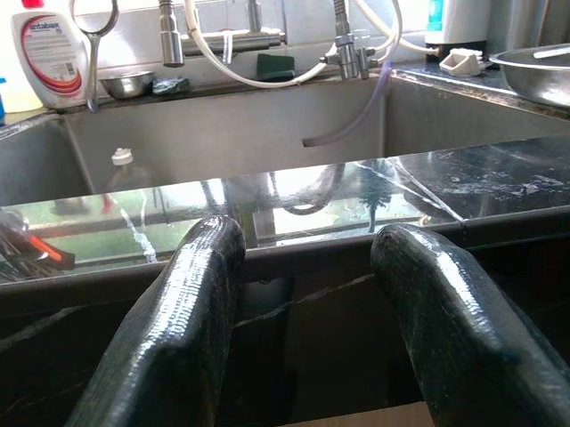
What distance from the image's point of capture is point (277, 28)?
1.855 feet

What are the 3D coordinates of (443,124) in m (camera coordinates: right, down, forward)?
(0.185, -0.103, 0.423)

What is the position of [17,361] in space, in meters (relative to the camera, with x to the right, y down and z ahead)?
(-0.104, 0.058, 0.137)

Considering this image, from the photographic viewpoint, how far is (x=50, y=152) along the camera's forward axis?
51.7 centimetres

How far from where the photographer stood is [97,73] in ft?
1.881

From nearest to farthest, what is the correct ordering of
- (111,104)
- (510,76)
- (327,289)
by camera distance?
1. (327,289)
2. (510,76)
3. (111,104)

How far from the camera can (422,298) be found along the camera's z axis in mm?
75

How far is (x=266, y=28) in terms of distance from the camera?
563mm

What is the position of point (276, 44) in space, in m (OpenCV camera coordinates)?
(-0.018, -0.265, 0.568)

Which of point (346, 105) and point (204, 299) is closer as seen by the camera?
point (204, 299)

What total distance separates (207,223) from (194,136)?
53.1 cm

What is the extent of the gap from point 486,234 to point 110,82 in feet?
1.929

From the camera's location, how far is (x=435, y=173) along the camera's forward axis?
0.173m

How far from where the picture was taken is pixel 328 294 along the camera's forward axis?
138 mm

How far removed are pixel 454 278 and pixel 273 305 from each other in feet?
0.274

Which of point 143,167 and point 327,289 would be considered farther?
point 143,167

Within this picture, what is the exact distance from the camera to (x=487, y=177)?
6.42 inches

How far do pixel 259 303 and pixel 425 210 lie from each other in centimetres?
7.5

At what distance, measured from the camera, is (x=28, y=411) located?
0.148 meters

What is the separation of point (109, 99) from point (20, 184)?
0.196 m

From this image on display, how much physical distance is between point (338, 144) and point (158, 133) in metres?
0.303

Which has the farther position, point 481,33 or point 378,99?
point 378,99

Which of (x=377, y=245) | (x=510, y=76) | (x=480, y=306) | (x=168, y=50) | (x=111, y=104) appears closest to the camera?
(x=480, y=306)
